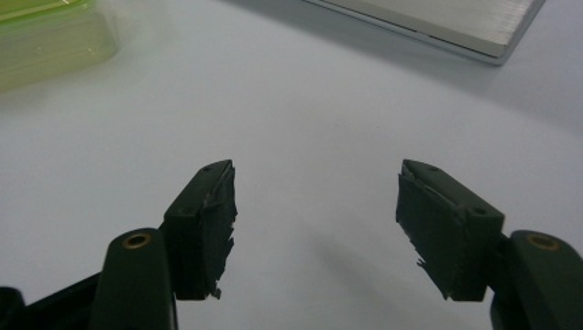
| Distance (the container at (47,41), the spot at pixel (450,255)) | 27.8 centimetres |
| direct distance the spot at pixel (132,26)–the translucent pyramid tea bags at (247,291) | can't see any translucent pyramid tea bags |
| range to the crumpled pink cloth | no crumpled pink cloth visible |
